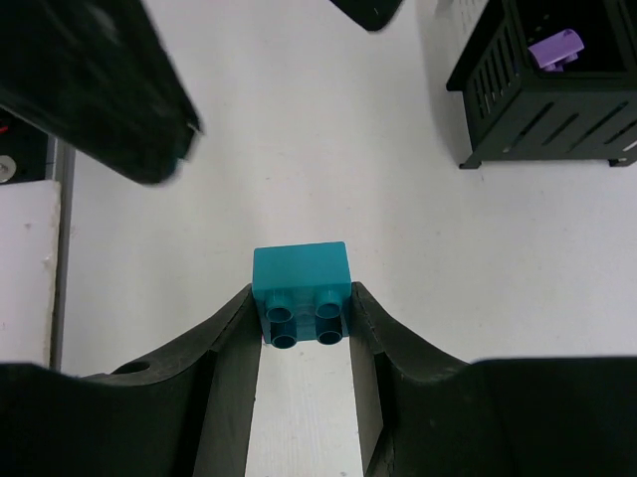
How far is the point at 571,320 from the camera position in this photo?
1.225ft

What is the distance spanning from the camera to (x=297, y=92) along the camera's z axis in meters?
0.438

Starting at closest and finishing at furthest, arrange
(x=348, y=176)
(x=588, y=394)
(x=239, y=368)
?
(x=588, y=394)
(x=239, y=368)
(x=348, y=176)

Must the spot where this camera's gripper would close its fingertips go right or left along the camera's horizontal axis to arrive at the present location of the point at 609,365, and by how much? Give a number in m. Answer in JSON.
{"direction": "right", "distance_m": 0.030}

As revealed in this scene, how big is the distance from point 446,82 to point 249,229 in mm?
280

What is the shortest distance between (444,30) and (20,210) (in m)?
0.509

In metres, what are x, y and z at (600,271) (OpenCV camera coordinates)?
(0.280, 0.031, 0.389)

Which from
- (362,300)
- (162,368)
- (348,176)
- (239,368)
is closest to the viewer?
(162,368)

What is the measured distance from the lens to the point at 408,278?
0.380 metres

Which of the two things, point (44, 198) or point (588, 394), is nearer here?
point (588, 394)

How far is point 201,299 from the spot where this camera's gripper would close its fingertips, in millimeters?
246

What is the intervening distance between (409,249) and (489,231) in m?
0.086

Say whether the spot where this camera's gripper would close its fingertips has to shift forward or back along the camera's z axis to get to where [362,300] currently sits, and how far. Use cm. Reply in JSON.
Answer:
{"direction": "back", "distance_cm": 2.8}

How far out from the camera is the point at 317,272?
0.129 metres

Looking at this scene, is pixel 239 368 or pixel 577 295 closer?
pixel 239 368

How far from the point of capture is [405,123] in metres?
0.431

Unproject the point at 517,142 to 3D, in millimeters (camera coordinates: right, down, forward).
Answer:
(184, -93, 365)

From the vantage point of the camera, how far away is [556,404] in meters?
0.032

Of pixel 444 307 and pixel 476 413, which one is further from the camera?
pixel 444 307

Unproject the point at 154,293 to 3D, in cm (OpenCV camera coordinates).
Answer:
(-15.6, 4.9, 36.9)

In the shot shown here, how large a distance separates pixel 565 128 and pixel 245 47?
34.8 centimetres

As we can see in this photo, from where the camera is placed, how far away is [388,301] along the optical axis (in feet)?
1.223

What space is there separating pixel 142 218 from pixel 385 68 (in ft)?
1.032

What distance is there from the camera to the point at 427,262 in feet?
1.266

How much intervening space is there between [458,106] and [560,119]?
0.422 feet

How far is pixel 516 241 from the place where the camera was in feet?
1.296

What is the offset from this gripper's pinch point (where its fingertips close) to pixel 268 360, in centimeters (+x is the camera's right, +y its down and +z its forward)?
(-4.2, 8.8, 20.5)
